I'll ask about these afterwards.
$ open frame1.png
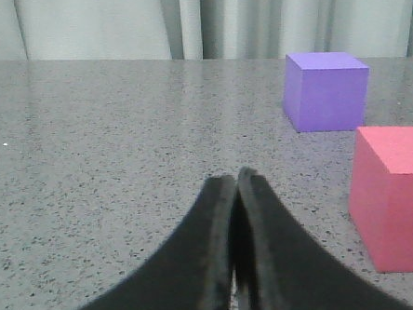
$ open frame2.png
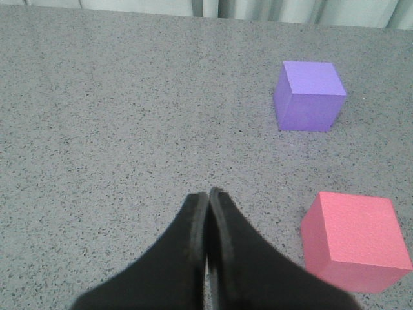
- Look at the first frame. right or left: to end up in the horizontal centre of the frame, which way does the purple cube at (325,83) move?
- Left
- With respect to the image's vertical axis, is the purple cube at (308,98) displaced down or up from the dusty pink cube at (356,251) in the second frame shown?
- Up
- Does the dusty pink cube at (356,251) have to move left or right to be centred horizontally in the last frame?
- Left
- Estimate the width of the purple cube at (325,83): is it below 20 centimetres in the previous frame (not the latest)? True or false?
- True
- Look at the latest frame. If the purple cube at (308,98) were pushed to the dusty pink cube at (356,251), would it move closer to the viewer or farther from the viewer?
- Closer
